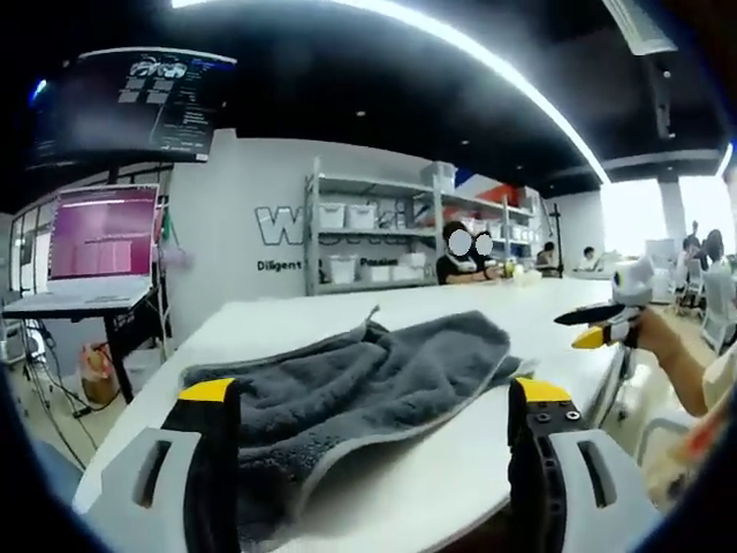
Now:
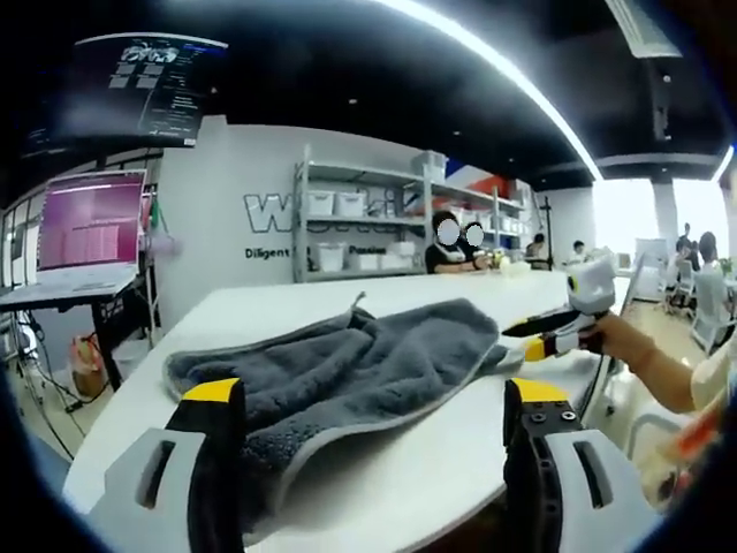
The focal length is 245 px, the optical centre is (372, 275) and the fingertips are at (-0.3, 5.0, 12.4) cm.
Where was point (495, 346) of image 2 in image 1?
[507, 357]
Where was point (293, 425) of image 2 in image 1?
[314, 436]
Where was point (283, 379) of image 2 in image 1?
[301, 392]
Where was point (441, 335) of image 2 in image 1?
[455, 348]
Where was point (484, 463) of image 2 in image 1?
[493, 473]
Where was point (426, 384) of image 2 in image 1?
[440, 396]
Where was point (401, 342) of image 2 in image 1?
[415, 355]
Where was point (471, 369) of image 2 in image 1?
[484, 380]
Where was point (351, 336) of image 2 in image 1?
[366, 350]
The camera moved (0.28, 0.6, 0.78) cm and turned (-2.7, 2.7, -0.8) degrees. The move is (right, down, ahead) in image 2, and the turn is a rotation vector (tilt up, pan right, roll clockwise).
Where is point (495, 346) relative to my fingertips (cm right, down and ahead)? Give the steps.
Match in image 1: (507, 357)
Lens distortion: too large to triangulate
Depth by eye ≈ 29.8 cm
Right of the camera ≈ 17.1 cm
Down from the camera ≈ 9.7 cm
From the fingertips = (right, down, depth) − fingertips = (17.1, 9.7, 29.8) − (-0.3, 5.0, 12.4) = (17.4, 4.7, 17.4) cm
Is that point where the fingertips would close? no
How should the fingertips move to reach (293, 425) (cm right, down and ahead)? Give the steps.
Match in image 1: (314, 436)
Lens distortion: too large to triangulate
Depth by eye ≈ 13.4 cm
Right of the camera ≈ -5.2 cm
Down from the camera ≈ 9.9 cm
From the fingertips = (right, down, depth) − fingertips = (-5.2, 9.9, 13.4) − (-0.3, 5.0, 12.4) = (-4.9, 4.9, 1.0) cm
Is that point where the fingertips would close? no
